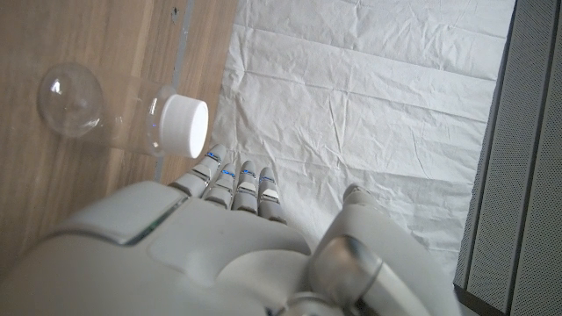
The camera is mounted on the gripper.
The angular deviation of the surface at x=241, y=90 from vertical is 1°.
